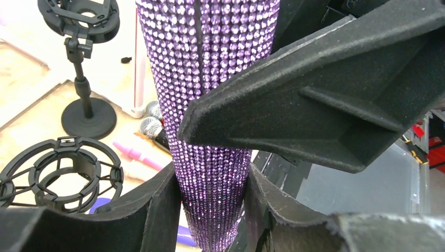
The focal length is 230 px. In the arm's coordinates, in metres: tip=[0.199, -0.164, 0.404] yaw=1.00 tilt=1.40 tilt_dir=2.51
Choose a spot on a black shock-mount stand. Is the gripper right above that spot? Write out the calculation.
Black shock-mount stand: at (58, 173)
Where the gripper would land: (214, 164)
Error right in the picture ≈ -0.123 m
Error up in the picture ≈ 0.018 m (measured parallel to the ground, though from here the point appears below the landing spot)
Picture right, in the arm's axes = (cos(yaw), sin(yaw)) = (cos(1.00), sin(1.00)) = (0.540, 0.841)
Picture up, in the arm's axes = (-sin(yaw), cos(yaw)) = (-0.841, 0.540)
Move = error right · picture right + error up · picture up = -0.123 · (0.540, 0.841) + 0.018 · (-0.841, 0.540) = (-0.082, -0.094) m
Goal = tip + move = (0.199, -0.164) + (-0.082, -0.094) = (0.117, -0.258) m
Length of the move = √((-0.082)² + (-0.094)²) = 0.125 m
Lined up (within 0.02 m)? 0.125 ≥ 0.02, so no
